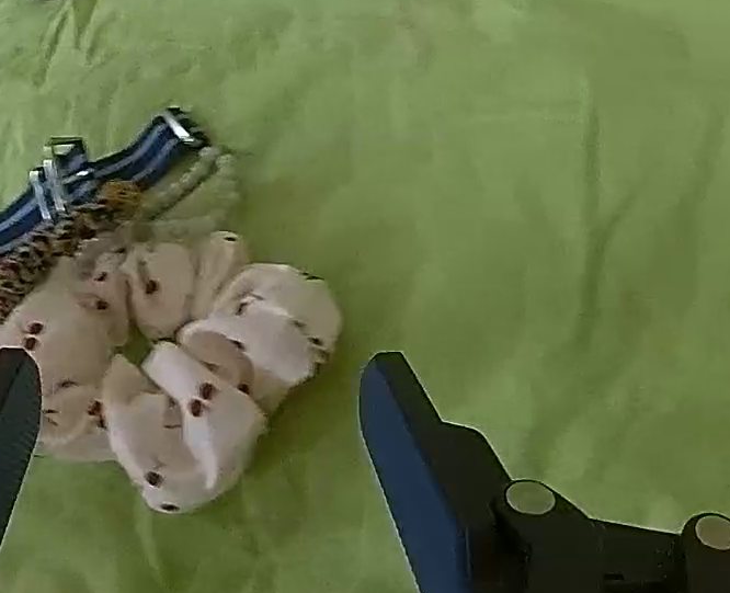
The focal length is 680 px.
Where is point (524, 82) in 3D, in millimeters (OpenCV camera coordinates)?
(52, -64, 200)

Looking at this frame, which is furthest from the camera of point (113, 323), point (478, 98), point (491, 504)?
point (478, 98)

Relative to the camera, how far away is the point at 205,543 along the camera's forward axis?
158 mm

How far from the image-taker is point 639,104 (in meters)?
0.183

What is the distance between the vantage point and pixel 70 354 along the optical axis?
153 mm

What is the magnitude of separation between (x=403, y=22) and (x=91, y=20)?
0.155 meters

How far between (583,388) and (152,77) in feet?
0.652

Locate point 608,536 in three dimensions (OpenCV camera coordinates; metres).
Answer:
(0.034, 0.033, 0.084)

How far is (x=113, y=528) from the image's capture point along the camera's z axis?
0.540 ft

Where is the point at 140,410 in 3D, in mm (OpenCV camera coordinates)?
(-51, 27, 149)

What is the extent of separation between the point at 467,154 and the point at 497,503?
132 millimetres

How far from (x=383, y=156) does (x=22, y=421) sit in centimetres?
14.0

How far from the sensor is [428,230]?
18.7cm

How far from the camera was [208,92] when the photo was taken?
237 mm

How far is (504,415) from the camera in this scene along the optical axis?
15.6 cm

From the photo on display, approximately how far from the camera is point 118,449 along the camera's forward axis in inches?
5.83

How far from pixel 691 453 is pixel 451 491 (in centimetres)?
8.4

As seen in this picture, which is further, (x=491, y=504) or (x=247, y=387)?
(x=247, y=387)

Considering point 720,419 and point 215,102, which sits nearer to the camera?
point 720,419

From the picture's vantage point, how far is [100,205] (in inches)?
7.33

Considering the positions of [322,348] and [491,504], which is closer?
[491,504]

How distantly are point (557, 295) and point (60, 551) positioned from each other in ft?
0.481

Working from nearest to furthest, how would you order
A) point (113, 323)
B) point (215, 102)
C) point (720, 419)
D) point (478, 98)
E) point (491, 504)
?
point (491, 504) < point (720, 419) < point (113, 323) < point (478, 98) < point (215, 102)
